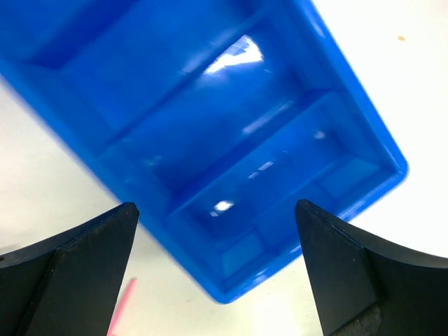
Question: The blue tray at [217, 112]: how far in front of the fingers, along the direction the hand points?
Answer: Around 140mm to go.

